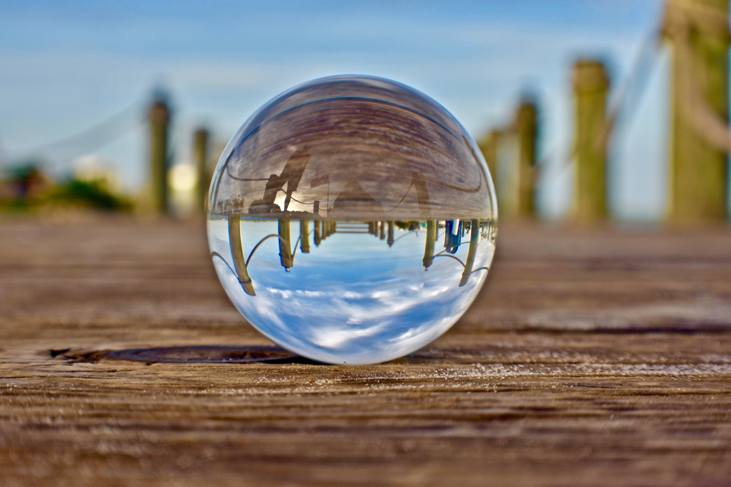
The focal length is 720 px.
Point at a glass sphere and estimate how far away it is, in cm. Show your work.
Location: (352, 220)
Opposite edges: (282, 93), (422, 345)
Span in pixels = sqrt((422 - 282)^2 + (345 - 93)^2) = 288 px
Physical span: about 8.0 cm
Depth = focal length * physical span / span in pixels = 720 * 8.0 / 288 = 20.0 cm
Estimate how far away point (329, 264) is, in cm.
19.8
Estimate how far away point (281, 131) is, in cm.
20.1
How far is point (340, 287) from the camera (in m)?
0.20
